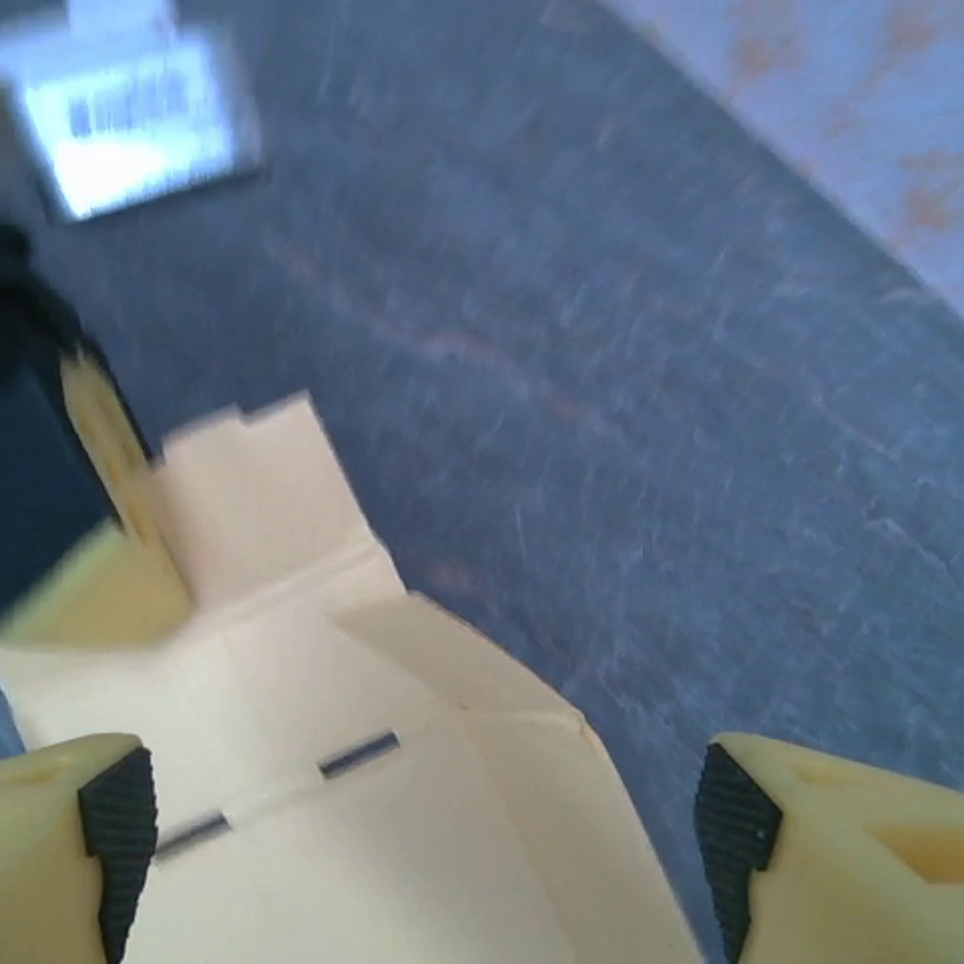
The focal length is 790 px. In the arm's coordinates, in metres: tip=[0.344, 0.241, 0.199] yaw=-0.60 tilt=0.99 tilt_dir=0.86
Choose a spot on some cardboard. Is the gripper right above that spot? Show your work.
Cardboard: pixel (382, 794)
Spot straight below the gripper: (352, 850)
Error right in the picture ~ 0.007 m
Error up in the picture ~ 0.012 m
Picture right, in the arm's axes = (cos(yaw), sin(yaw)) = (cos(-0.60), sin(-0.60)) = (0.825, -0.565)
Picture up, in the arm's axes = (-sin(yaw), cos(yaw)) = (0.565, 0.825)
Move = error right * picture right + error up * picture up = 0.007 * (0.825, -0.565) + 0.012 * (0.565, 0.825) = (0.013, 0.006) m
Target = tip + move = (0.344, 0.241) + (0.013, 0.006) = (0.357, 0.247) m
Length of the move = sqrt(0.013**2 + 0.006**2) = 0.014 m
Lined up (within 0.02 m)? 0.014 < 0.02, so yes
